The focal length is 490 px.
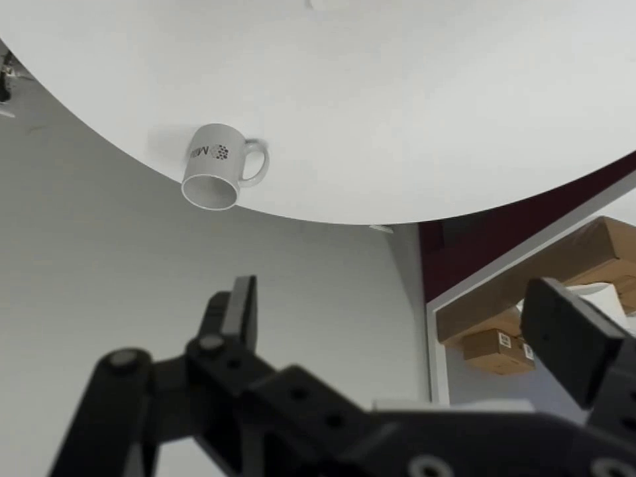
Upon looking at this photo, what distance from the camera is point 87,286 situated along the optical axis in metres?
0.90

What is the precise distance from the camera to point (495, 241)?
3.381ft

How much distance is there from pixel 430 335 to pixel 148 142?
2.548 ft

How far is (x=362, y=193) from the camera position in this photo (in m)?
0.78

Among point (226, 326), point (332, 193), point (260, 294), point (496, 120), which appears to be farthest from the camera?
point (260, 294)

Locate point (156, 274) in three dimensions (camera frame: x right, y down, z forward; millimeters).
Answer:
(-326, 73, 964)

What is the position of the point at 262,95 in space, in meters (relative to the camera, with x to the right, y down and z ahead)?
(-0.073, -0.188, 0.636)

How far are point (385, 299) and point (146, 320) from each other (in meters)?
0.55

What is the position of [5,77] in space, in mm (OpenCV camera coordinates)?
(-669, -346, 1015)

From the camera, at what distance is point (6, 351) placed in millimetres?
806

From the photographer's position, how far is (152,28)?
1.858 ft

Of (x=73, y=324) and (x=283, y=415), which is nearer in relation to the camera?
(x=283, y=415)

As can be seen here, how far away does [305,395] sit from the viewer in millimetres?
92

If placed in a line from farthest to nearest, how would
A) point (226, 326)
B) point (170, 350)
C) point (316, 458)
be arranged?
1. point (170, 350)
2. point (226, 326)
3. point (316, 458)

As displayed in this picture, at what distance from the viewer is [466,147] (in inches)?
26.83

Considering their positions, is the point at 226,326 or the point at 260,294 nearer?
the point at 226,326

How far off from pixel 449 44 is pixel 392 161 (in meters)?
0.20

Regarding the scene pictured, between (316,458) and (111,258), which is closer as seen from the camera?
(316,458)

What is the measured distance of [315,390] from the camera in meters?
0.09

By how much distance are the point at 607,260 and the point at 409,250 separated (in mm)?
514

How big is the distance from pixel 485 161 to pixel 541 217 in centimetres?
29.3

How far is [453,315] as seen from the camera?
1.11 m

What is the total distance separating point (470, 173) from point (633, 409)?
666mm
